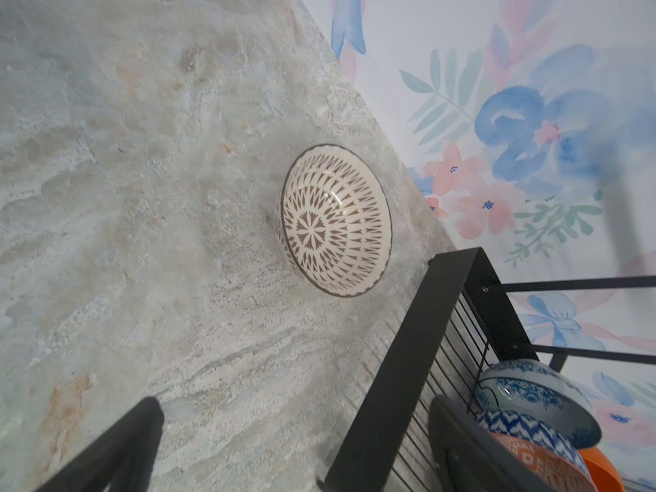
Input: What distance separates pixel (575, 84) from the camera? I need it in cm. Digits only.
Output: 29.1
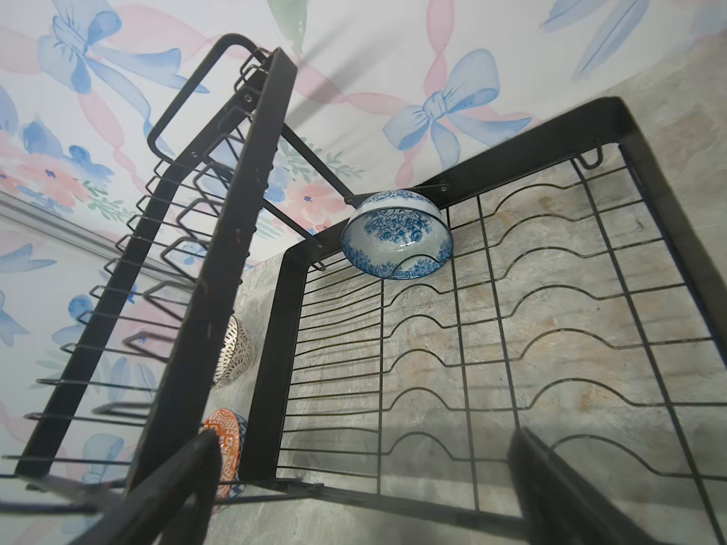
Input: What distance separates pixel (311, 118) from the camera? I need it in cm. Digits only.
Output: 39.6
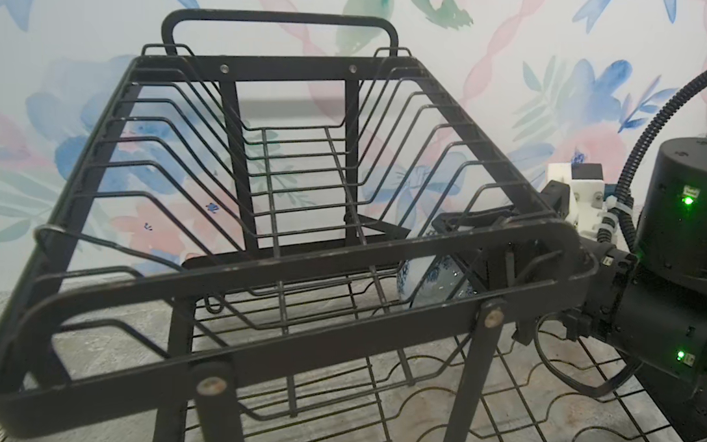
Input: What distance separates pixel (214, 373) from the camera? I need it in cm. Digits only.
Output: 14.1
